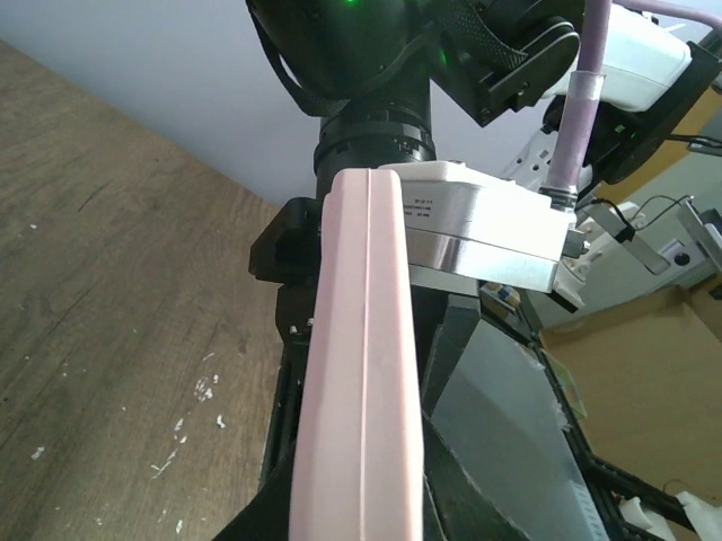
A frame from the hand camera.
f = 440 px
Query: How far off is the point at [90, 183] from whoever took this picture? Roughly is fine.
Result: Close to 49 centimeters.
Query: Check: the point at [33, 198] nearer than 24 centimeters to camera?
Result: nope
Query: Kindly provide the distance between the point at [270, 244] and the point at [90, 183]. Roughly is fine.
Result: Close to 42 centimeters.
